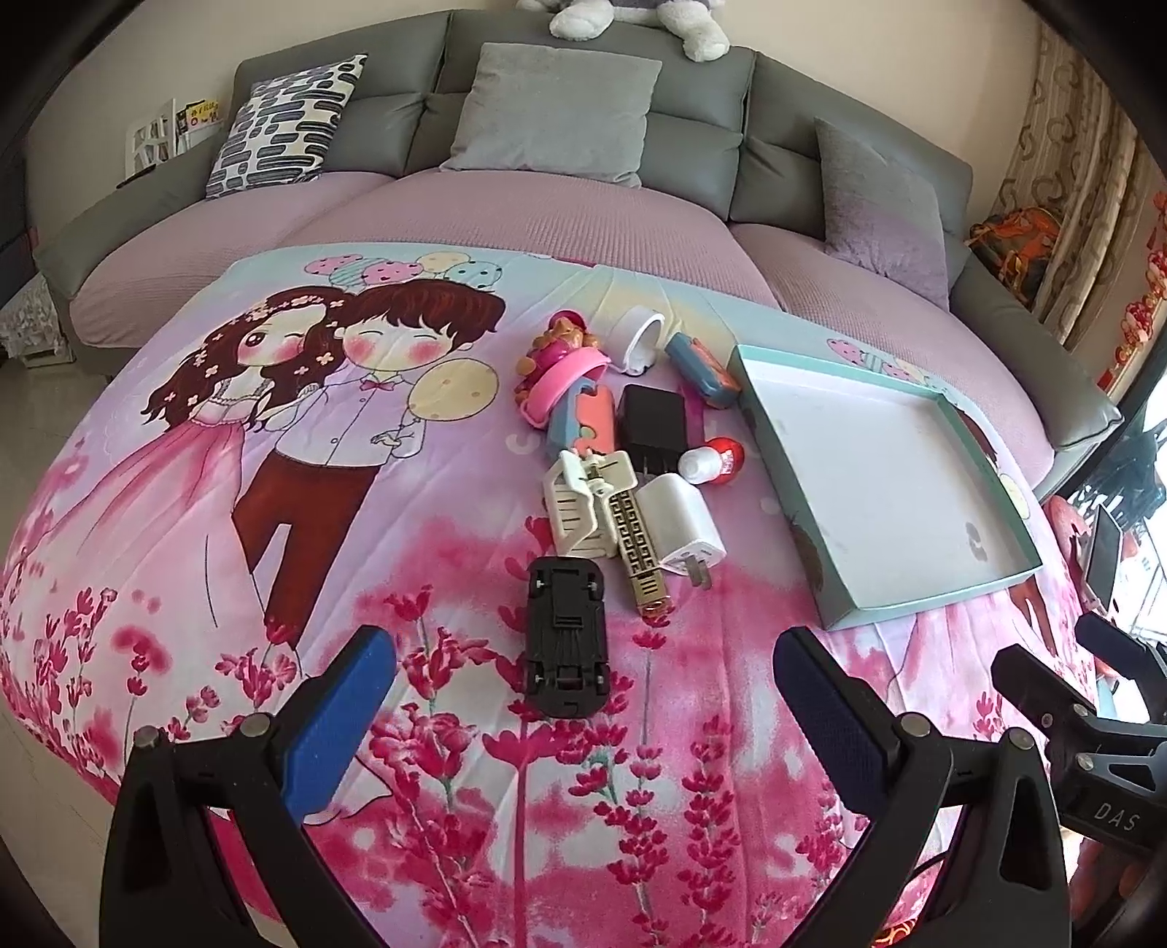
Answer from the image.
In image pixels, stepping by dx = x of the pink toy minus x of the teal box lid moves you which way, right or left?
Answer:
left
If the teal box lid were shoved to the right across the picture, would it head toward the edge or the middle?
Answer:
the edge
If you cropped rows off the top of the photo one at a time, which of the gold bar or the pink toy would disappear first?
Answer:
the pink toy
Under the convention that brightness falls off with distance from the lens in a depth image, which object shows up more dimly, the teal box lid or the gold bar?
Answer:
the teal box lid
